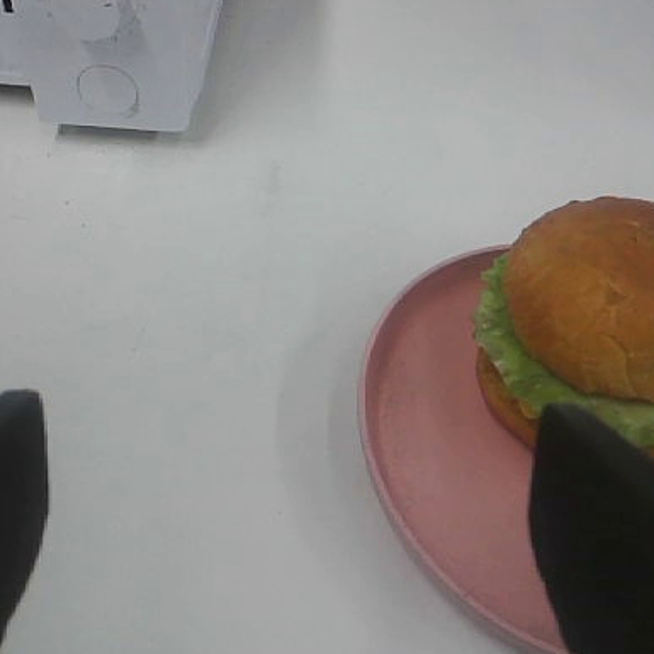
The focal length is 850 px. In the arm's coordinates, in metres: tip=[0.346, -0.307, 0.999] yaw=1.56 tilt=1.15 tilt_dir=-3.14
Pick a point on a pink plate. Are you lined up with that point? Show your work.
Pink plate: at (435, 437)
Spot straight below the gripper: below the image
Gap right in the image ≈ 0.062 m
Gap up in the image ≈ 0.144 m
Image right, in the arm's axes = (cos(yaw), sin(yaw)) = (cos(1.56), sin(1.56)) = (0.011, 1.000)
Image up, in the arm's axes = (-sin(yaw), cos(yaw)) = (-1.000, 0.011)
Move = gap right × image right + gap up × image up = 0.062 × (0.011, 1.000) + 0.144 × (-1.000, 0.011) = (-0.143, 0.064) m
Goal = tip + move = (0.346, -0.307) + (-0.143, 0.064) = (0.203, -0.243) m
Distance to move = √((-0.143)² + 0.064²) = 0.157 m
Lined up (within 0.02 m)? 0.157 ≥ 0.02, so no
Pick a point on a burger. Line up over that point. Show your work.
Burger: at (620, 316)
Spot straight below the gripper: below the image
Gap right in the image ≈ 0.126 m
Gap up in the image ≈ 0.147 m
Image right, in the arm's axes = (cos(yaw), sin(yaw)) = (cos(1.56), sin(1.56)) = (0.011, 1.000)
Image up, in the arm's axes = (-sin(yaw), cos(yaw)) = (-1.000, 0.011)
Move = gap right × image right + gap up × image up = 0.126 × (0.011, 1.000) + 0.147 × (-1.000, 0.011) = (-0.146, 0.128) m
Goal = tip + move = (0.346, -0.307) + (-0.146, 0.128) = (0.200, -0.179) m
Distance to move = √((-0.146)² + 0.128²) = 0.194 m
Lined up before moving (within 0.02 m)? 0.194 ≥ 0.02, so no
